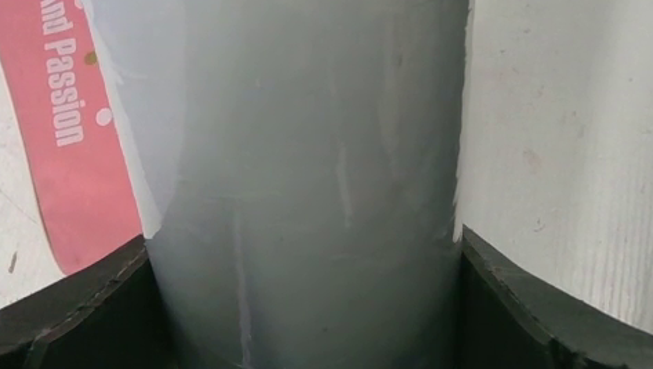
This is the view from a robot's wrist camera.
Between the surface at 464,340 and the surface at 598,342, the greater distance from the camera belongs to the surface at 464,340.
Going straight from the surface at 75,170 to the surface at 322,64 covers 293 millimetres.
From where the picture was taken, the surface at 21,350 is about 73 millimetres away.
